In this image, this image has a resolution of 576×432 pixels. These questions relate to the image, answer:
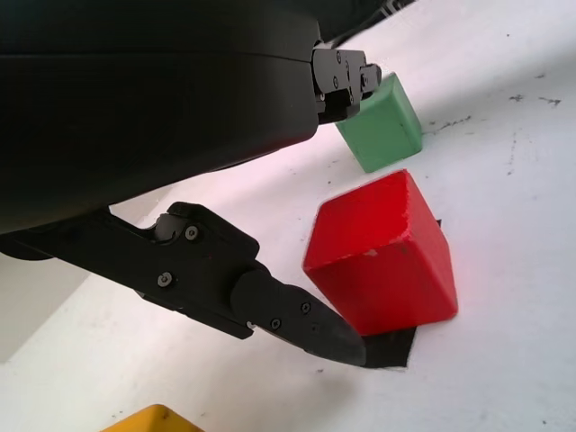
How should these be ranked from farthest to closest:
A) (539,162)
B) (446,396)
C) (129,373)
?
(129,373), (539,162), (446,396)

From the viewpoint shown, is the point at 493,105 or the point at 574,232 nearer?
the point at 574,232

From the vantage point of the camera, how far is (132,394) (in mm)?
237

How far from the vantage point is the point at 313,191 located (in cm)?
30.0

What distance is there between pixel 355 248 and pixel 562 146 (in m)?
0.13

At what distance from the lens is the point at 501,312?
13.5 cm

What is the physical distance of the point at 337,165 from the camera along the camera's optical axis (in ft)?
1.02

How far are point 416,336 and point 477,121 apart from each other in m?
0.16

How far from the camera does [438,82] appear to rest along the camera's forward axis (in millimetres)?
318

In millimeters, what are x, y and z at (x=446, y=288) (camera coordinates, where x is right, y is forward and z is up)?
(63, 139, -30)

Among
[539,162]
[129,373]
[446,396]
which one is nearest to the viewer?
[446,396]

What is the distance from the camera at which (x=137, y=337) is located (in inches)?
11.58

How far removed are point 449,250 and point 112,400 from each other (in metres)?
0.24

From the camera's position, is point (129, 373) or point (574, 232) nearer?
point (574, 232)

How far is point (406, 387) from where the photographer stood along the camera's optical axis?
137mm

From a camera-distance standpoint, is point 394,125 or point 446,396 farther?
point 394,125

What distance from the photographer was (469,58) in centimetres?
31.7

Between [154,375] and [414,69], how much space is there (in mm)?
373

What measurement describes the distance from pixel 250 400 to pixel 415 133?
0.20 metres

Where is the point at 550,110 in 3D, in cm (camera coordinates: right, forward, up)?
(15.3, 20.3, 6.0)

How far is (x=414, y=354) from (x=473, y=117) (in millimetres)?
176

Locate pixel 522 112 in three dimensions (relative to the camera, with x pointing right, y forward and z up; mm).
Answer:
(146, 217, 63)

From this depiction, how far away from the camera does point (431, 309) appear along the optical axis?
0.14 m
